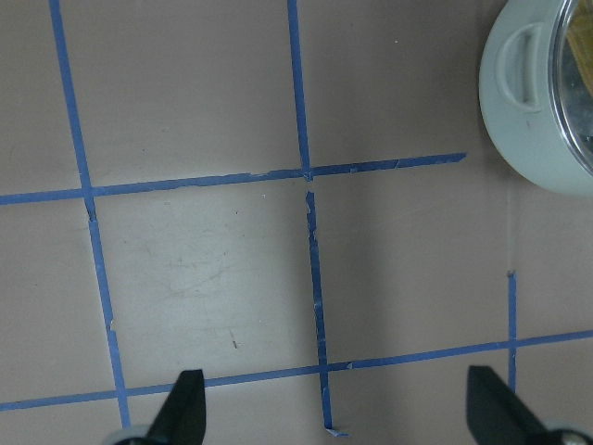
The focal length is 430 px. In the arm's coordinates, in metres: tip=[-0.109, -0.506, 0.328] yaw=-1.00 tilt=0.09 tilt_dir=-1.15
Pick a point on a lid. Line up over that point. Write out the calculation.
Lid: at (579, 95)
Going straight down, the gripper lands at: (284, 238)
Gap right in the picture: about 0.311 m
Gap up in the picture: about 0.148 m
Picture right, in the arm's axes = (cos(yaw), sin(yaw)) = (cos(-1.00), sin(-1.00)) = (0.540, -0.841)
Picture up, in the arm's axes = (-sin(yaw), cos(yaw)) = (0.841, 0.540)
Move = gap right * picture right + gap up * picture up = 0.311 * (0.540, -0.841) + 0.148 * (0.841, 0.540) = (0.292, -0.182) m
Goal = tip + move = (-0.109, -0.506) + (0.292, -0.182) = (0.183, -0.688) m
Distance to move = sqrt(0.292^2 + (-0.182)^2) = 0.344 m
Lined up before the move (within 0.02 m)? 0.344 >= 0.02, so no
